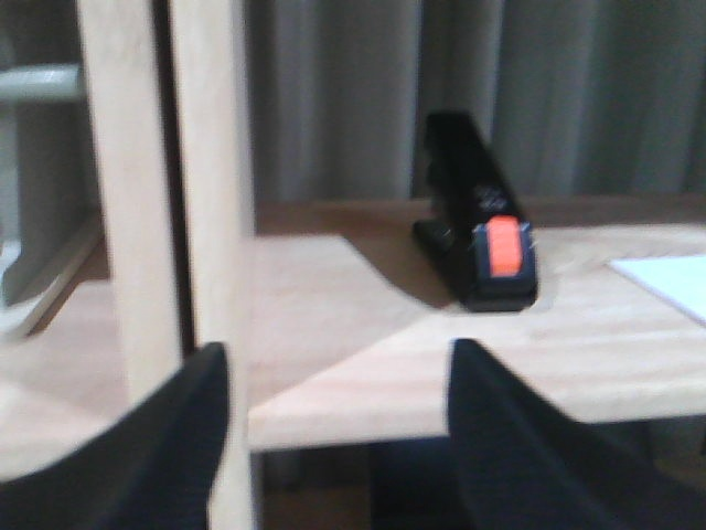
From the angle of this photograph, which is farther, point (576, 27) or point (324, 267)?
point (576, 27)

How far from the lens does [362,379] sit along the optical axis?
0.814ft

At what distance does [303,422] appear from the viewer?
0.226 m

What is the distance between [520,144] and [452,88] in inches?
4.10

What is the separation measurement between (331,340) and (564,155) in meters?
0.448

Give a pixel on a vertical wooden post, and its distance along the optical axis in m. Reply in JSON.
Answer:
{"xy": [134, 168], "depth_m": 0.173}

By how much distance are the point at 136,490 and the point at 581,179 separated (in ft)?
2.123

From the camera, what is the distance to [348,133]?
562mm

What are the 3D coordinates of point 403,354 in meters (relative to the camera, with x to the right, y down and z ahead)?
(0.031, 0.057, 0.266)

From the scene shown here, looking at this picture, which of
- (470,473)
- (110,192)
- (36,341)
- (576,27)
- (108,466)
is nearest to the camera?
(108,466)

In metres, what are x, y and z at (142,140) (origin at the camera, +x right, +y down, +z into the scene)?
(-0.061, -0.030, 0.170)

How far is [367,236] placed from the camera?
0.415 metres

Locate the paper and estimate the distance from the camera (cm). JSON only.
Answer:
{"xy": [666, 281], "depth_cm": 34.6}

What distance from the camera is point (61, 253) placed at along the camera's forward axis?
0.369m

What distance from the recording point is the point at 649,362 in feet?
0.861

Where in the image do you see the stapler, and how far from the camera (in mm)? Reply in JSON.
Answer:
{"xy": [485, 239], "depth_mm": 296}

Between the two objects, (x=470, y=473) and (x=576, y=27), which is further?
(x=576, y=27)

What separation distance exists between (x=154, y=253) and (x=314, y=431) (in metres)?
0.102

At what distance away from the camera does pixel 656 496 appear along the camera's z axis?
0.065 metres

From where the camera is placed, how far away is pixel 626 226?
44.1cm
